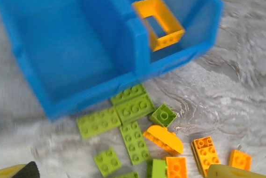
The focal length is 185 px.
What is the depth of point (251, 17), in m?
0.45
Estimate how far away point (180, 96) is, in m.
0.34
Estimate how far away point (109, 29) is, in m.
0.30
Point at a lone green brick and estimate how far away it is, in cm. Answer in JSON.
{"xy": [107, 161], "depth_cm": 27.0}
